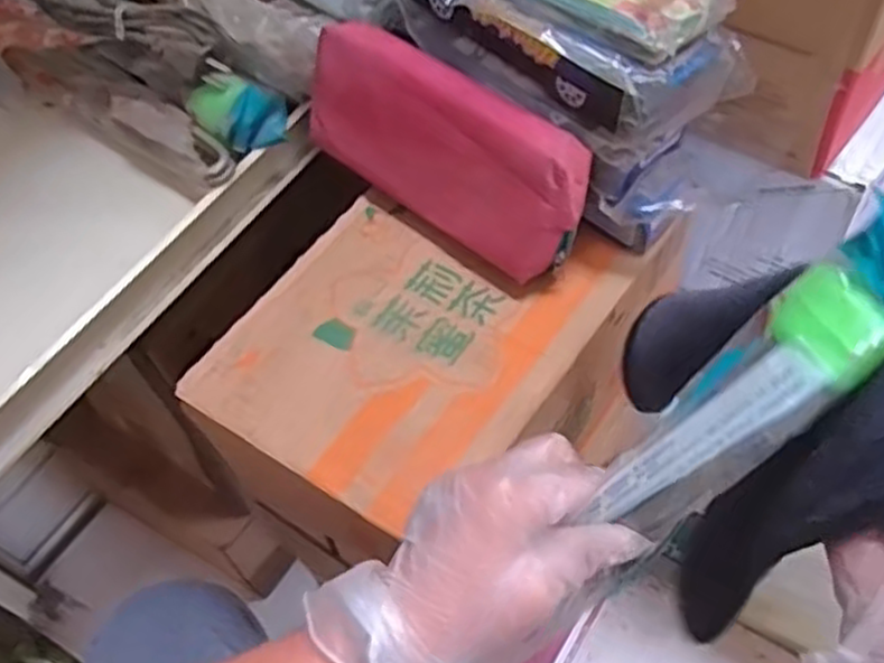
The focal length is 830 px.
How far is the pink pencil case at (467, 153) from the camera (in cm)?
52.5
